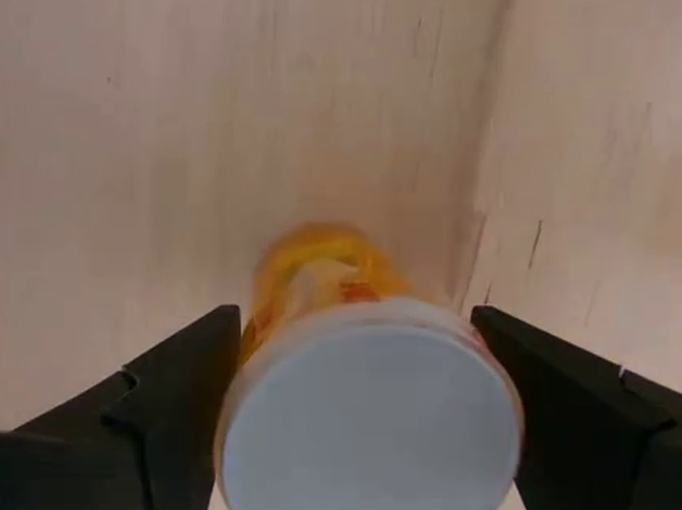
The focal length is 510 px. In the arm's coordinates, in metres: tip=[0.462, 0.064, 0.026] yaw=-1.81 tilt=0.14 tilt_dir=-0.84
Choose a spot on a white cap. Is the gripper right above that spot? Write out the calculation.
White cap: pixel (370, 424)
Going straight down, the gripper lands at: (363, 325)
Gap right in the image ≈ -0.004 m
Gap up in the image ≈ -0.001 m
Image right, in the arm's axes = (cos(yaw), sin(yaw)) = (cos(-1.81), sin(-1.81)) = (-0.237, -0.972)
Image up, in the arm's axes = (-sin(yaw), cos(yaw)) = (0.972, -0.237)
Move = gap right * image right + gap up * image up = -0.004 * (-0.237, -0.972) + (-0.001) * (0.972, -0.237) = (0.000, 0.004) m
Target = tip + move = (0.462, 0.064) + (0.000, 0.004) = (0.462, 0.068) m
Distance to move = sqrt(0.000^2 + 0.004^2) = 0.004 m
Lined up (within 0.02 m)? 0.004 < 0.02, so yes
